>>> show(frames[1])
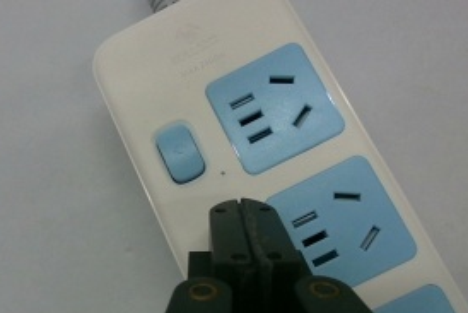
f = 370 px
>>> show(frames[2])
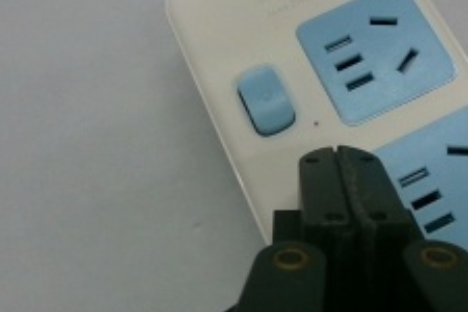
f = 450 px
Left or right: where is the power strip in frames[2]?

Right.

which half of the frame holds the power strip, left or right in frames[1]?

Left.

